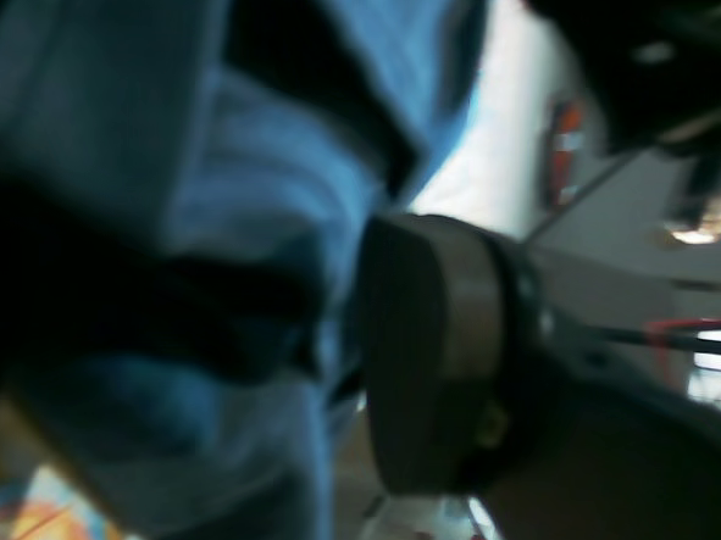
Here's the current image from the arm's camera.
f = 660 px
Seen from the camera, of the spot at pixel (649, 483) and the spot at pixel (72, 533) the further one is the spot at pixel (72, 533).
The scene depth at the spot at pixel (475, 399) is 8.5 cm.
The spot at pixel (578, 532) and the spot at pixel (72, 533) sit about 11.4 cm from each other.
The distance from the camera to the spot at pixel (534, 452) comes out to 8.3 cm.
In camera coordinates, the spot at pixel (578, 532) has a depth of 7.9 cm.
